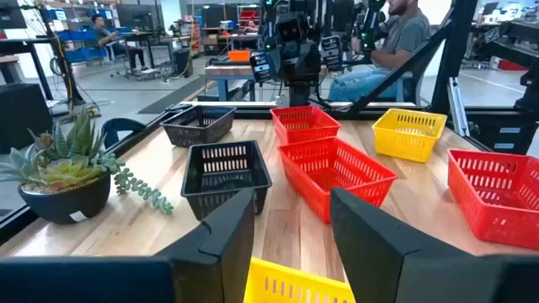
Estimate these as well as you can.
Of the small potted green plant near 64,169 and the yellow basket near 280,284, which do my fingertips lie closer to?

The yellow basket.

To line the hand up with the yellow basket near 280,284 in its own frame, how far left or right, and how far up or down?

0.3 cm left, 12.4 cm down.

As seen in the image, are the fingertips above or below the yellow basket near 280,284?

Above.

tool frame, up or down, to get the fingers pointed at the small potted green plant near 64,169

Down.

